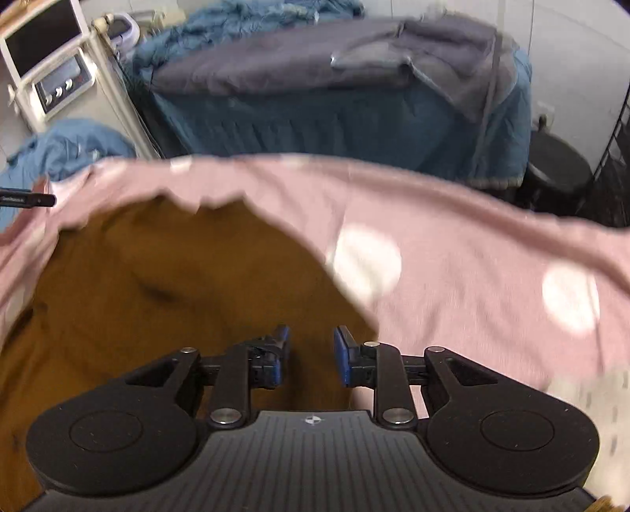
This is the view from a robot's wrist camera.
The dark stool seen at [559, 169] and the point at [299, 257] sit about 88.9 cm from each other.
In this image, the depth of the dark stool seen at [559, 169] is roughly 63.5 cm.
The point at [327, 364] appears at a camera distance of 20.7 cm.
